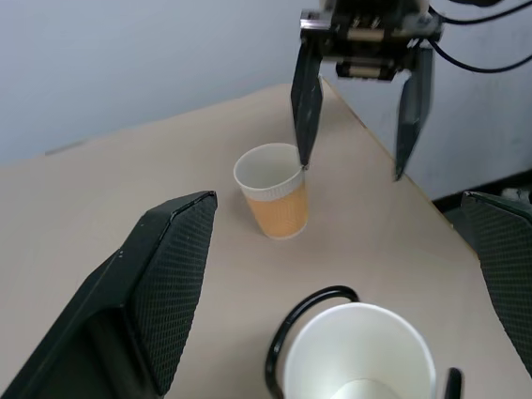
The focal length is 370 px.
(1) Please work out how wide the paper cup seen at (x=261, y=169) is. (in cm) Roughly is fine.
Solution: 6cm.
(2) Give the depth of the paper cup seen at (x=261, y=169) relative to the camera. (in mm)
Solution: 384mm.
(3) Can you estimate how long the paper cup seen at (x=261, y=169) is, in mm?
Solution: 100mm.
